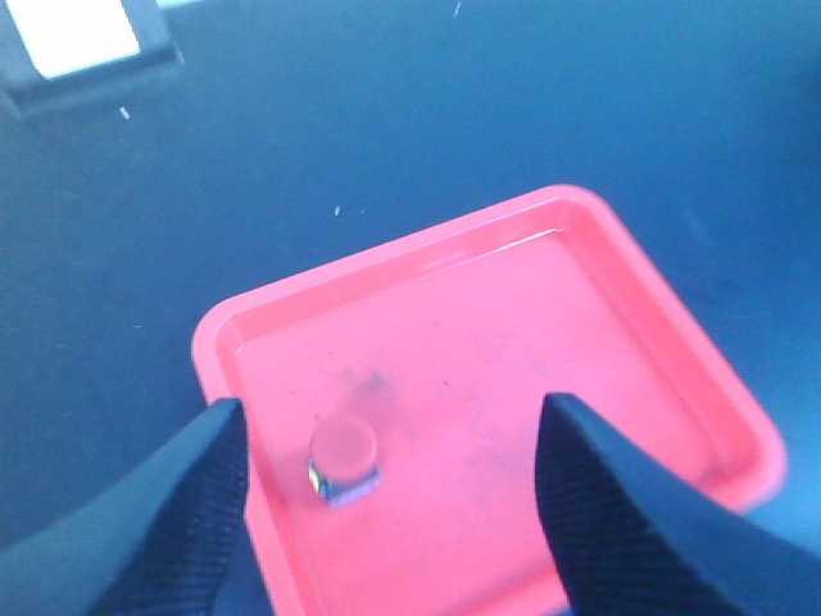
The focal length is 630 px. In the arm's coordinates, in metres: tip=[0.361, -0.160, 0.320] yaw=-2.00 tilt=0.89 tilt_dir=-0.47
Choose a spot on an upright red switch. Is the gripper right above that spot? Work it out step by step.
Upright red switch: pixel (344, 458)
Spot straight below the gripper: (363, 580)
Gap right in the picture ≈ -0.012 m
Gap up in the picture ≈ 0.054 m
Picture right, in the arm's axes = (cos(yaw), sin(yaw)) = (cos(-2.00), sin(-2.00)) = (-0.416, -0.909)
Picture up, in the arm's axes = (-sin(yaw), cos(yaw)) = (0.909, -0.416)
Move = gap right · picture right + gap up · picture up = -0.012 · (-0.416, -0.909) + 0.054 · (0.909, -0.416) = (0.054, -0.012) m
New position = tip + move = (0.361, -0.160) + (0.054, -0.012) = (0.415, -0.172) m
Length of the move = √(0.054² + (-0.012)²) = 0.055 m
Lined up (within 0.02 m)? 0.055 ≥ 0.02, so no
